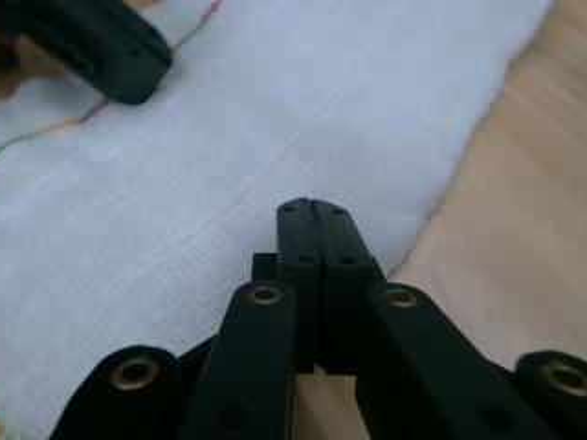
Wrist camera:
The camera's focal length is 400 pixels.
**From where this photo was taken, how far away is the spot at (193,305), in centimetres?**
approx. 10cm

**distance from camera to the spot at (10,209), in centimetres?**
approx. 11cm

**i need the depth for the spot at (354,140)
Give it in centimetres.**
approx. 12cm

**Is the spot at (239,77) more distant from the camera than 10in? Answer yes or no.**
no

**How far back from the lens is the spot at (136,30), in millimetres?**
approx. 129mm

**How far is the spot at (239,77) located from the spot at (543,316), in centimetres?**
approx. 12cm

